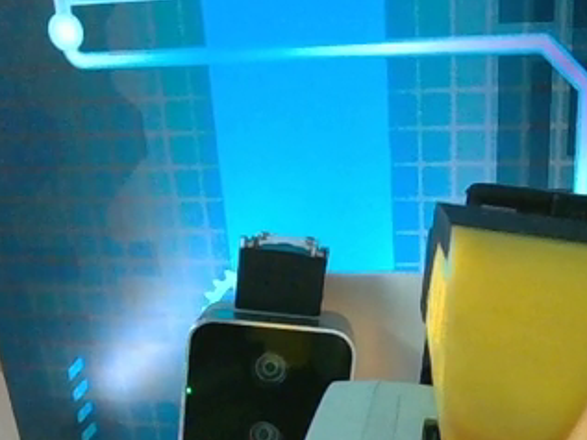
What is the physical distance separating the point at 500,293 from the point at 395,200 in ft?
2.24

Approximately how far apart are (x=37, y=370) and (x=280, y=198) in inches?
16.66

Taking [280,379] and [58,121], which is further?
[58,121]

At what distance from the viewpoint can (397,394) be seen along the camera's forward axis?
103mm

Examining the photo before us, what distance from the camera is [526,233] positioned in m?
0.10

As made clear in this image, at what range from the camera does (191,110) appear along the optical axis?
811 millimetres

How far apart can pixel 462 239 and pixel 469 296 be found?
0.034ft

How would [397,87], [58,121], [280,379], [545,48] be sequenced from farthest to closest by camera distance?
1. [58,121]
2. [397,87]
3. [545,48]
4. [280,379]

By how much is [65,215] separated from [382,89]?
409 mm

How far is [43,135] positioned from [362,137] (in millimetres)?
371

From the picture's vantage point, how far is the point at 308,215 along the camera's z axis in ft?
2.65

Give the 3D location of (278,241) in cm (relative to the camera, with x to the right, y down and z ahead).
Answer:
(-0.3, 0.6, 19.0)

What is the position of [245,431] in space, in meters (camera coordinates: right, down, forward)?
(-0.012, 0.053, 0.179)

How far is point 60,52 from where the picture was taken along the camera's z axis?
0.83 meters

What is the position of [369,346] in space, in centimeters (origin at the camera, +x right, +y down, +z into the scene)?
(2.0, 3.3, 18.8)

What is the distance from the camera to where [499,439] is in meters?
0.09

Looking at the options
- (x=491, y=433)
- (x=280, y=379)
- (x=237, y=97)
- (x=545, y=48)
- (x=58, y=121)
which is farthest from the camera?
(x=58, y=121)

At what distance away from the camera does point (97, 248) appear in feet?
2.94

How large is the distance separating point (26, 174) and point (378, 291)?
777mm

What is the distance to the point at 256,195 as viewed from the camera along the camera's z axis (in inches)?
32.20

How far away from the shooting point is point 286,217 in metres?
0.81

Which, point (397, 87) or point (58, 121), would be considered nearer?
point (397, 87)

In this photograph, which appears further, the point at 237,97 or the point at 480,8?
the point at 237,97
